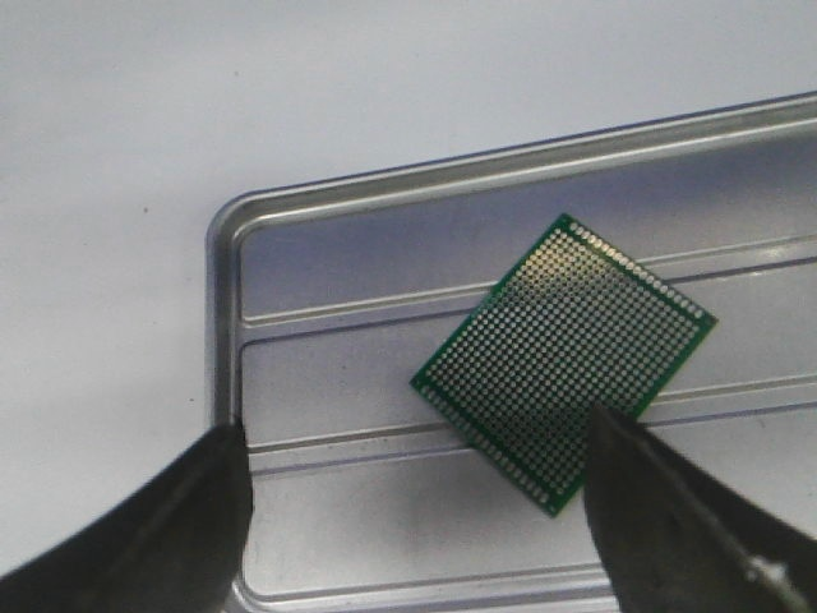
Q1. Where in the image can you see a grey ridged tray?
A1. x=333, y=203

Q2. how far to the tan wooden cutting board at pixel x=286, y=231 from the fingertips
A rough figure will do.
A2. No tan wooden cutting board in view.

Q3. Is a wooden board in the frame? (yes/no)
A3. No.

